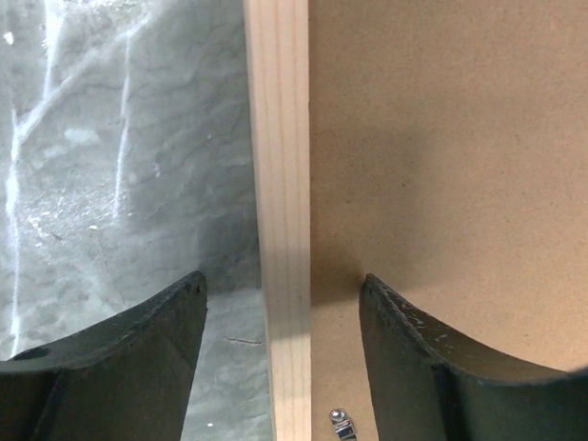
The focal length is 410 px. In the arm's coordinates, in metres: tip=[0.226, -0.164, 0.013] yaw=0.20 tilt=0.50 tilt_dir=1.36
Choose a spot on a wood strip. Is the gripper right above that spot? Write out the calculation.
Wood strip: at (275, 18)
Spot straight below the gripper: (281, 279)
Error right in the picture ≈ -0.001 m
Error up in the picture ≈ 0.084 m
Picture right, in the arm's axes = (cos(yaw), sin(yaw)) = (cos(0.20), sin(0.20)) = (0.980, 0.199)
Picture up, in the arm's axes = (-sin(yaw), cos(yaw)) = (-0.199, 0.980)
Move = error right · picture right + error up · picture up = -0.001 · (0.980, 0.199) + 0.084 · (-0.199, 0.980) = (-0.018, 0.082) m
Goal = tip + move = (0.226, -0.164) + (-0.018, 0.082) = (0.208, -0.082) m
Distance to move = √((-0.018)² + 0.082²) = 0.084 m
Lined up (within 0.02 m)? 0.084 ≥ 0.02, so no
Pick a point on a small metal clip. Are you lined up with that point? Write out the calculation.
Small metal clip: at (340, 419)
Spot straight below the gripper: (281, 279)
Error right in the picture ≈ 0.027 m
Error up in the picture ≈ -0.079 m
Picture right, in the arm's axes = (cos(yaw), sin(yaw)) = (cos(0.20), sin(0.20)) = (0.980, 0.199)
Picture up, in the arm's axes = (-sin(yaw), cos(yaw)) = (-0.199, 0.980)
Move = error right · picture right + error up · picture up = 0.027 · (0.980, 0.199) + (-0.079) · (-0.199, 0.980) = (0.042, -0.072) m
Goal = tip + move = (0.226, -0.164) + (0.042, -0.072) = (0.268, -0.236) m
Distance to move = √(0.042² + (-0.072)²) = 0.083 m
Lined up (within 0.02 m)? 0.083 ≥ 0.02, so no
